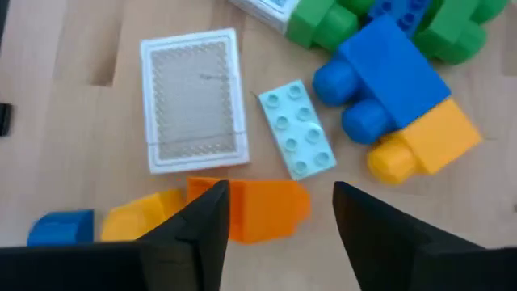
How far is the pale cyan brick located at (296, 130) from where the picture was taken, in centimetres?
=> 17.2 centimetres
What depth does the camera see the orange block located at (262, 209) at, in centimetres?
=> 13.3 centimetres
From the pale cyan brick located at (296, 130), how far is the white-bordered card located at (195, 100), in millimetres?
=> 69 millimetres
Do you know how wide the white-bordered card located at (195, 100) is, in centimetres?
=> 6.3 centimetres
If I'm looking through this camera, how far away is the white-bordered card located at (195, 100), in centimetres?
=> 16.8 centimetres
